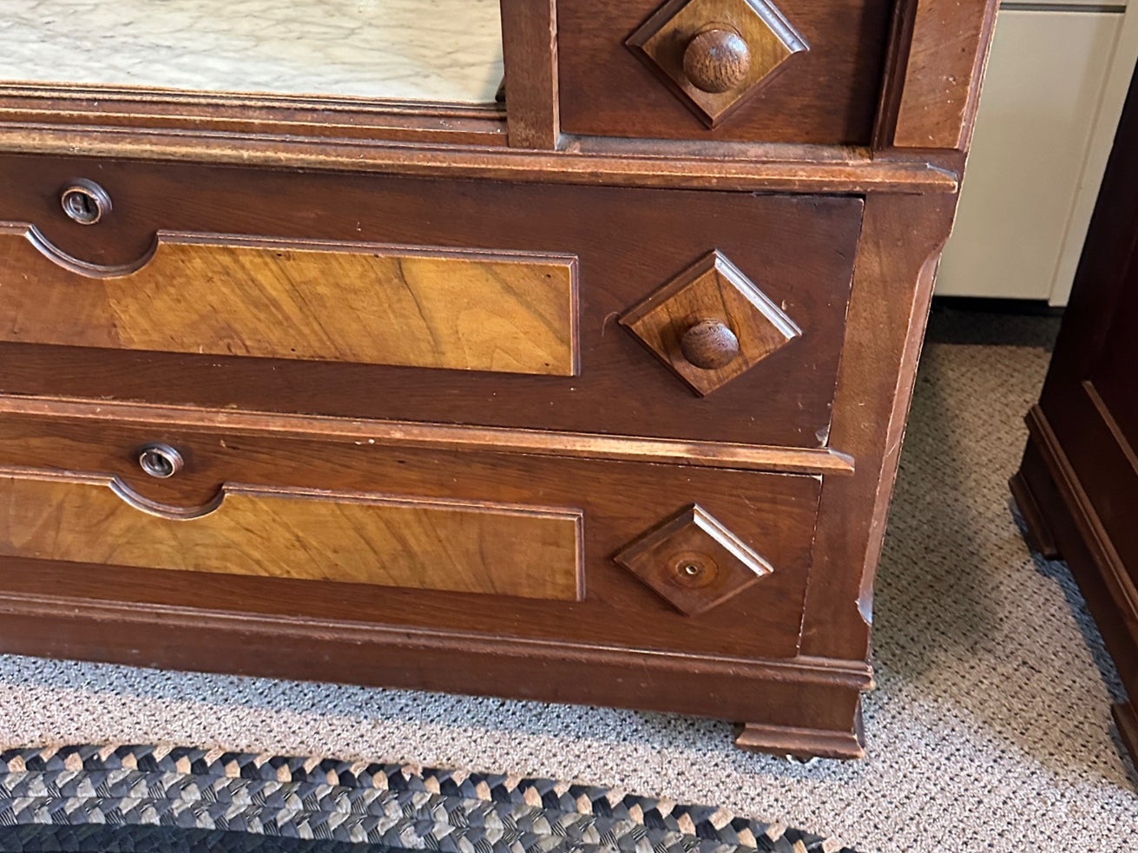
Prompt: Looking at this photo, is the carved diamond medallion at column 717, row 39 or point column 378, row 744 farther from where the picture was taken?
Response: point column 378, row 744

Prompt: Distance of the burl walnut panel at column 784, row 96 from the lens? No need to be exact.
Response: 1.2 m

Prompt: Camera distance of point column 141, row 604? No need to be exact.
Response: 1.6 m

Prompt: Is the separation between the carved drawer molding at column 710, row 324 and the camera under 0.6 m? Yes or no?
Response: no

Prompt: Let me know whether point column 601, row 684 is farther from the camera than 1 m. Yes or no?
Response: yes

